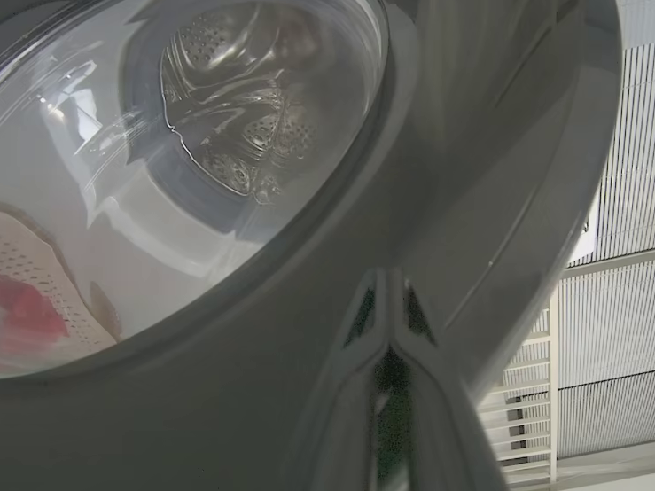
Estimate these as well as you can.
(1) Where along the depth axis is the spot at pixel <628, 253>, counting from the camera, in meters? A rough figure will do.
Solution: 1.69
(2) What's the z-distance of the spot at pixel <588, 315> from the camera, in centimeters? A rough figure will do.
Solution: 193
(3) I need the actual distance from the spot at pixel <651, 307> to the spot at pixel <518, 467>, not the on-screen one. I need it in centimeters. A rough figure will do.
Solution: 134
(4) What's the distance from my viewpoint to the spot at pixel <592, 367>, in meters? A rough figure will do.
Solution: 2.14
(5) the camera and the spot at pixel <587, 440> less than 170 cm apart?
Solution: no
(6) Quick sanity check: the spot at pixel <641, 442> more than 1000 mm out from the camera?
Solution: yes
